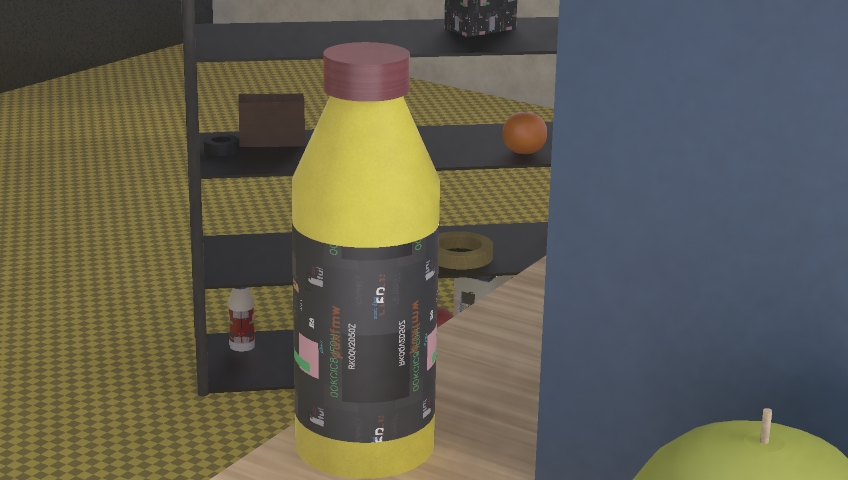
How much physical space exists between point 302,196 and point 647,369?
0.437 ft

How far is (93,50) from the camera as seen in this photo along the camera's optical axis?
173.39 inches

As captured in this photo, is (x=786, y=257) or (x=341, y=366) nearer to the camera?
(x=786, y=257)

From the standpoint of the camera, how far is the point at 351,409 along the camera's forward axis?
55.7cm

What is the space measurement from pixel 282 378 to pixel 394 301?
6.882 ft

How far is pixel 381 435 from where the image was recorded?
0.562 meters

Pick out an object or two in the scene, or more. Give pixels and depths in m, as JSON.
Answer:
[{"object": "bottle", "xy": [365, 273], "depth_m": 0.537}]

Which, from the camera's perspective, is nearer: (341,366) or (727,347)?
(727,347)

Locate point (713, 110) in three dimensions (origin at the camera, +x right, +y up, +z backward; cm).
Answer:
(9.1, 4.1, -48.9)

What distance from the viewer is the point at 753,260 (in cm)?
49.9

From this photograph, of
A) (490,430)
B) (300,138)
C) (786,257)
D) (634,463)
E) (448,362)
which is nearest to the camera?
(786,257)

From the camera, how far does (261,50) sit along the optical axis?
7.928ft

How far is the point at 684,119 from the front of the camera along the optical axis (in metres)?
0.495

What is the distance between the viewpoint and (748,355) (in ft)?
1.677

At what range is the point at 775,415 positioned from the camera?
51.4 centimetres

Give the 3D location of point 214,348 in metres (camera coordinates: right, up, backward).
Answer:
(-0.368, -0.191, -2.721)

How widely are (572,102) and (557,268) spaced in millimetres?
60

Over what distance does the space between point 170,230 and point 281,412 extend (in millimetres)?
853
